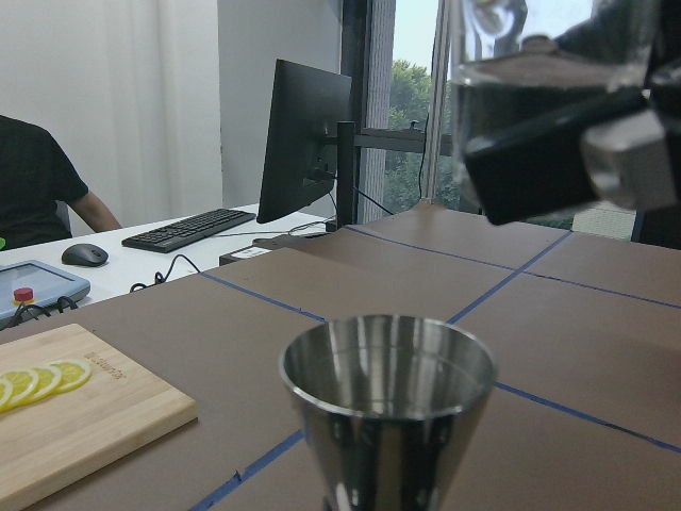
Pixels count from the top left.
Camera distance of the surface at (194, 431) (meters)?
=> 0.434 m
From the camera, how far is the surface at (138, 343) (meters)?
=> 0.579 m
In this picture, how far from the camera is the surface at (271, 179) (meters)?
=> 0.989 m
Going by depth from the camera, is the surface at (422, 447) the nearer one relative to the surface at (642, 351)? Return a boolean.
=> true
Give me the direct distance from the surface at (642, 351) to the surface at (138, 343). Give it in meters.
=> 0.613 m
